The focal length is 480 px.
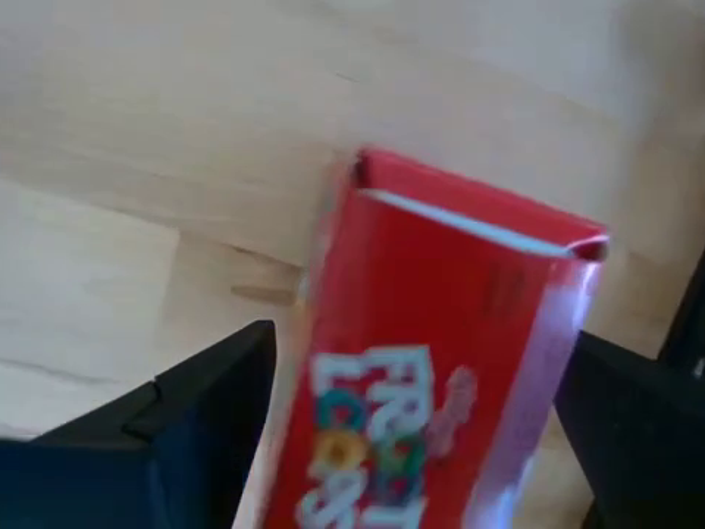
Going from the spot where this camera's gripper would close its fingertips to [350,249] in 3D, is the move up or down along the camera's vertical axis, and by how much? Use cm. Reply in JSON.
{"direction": "up", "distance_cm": 2.0}

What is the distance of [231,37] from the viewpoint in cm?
16.9

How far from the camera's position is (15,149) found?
0.561 ft

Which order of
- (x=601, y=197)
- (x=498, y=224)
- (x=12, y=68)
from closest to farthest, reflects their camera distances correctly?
(x=498, y=224)
(x=12, y=68)
(x=601, y=197)

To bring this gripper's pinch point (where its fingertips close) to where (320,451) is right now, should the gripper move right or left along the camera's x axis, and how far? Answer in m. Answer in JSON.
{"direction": "left", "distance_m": 0.019}

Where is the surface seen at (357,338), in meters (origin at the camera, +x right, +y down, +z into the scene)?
(0.001, 0.010, 0.065)

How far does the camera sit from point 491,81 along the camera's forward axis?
178 millimetres

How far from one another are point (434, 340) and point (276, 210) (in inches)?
5.04

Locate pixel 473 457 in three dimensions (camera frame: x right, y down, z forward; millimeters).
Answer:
(17, 27, 67)

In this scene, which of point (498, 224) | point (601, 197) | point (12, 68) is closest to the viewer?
point (498, 224)

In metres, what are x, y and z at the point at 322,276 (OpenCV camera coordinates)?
(-0.004, 0.002, 0.067)

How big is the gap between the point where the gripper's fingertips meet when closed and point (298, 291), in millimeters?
87

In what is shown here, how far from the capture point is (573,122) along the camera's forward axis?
18.4 centimetres

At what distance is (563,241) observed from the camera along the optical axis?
0.066 meters

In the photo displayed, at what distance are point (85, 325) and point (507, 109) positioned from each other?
182 millimetres

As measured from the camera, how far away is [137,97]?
0.559ft

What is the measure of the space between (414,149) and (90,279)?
0.433ft

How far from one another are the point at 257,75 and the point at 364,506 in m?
0.150

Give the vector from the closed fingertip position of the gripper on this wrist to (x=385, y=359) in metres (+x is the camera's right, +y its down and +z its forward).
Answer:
(-0.010, -0.005, -0.044)

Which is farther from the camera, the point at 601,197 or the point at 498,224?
the point at 601,197

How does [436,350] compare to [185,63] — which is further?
[185,63]

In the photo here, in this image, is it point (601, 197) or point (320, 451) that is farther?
point (601, 197)

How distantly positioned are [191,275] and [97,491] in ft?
0.466

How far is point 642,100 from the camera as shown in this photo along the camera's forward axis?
184 mm

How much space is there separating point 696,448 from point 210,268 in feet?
0.524

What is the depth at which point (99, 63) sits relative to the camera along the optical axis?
167 millimetres

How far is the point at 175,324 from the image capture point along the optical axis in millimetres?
188
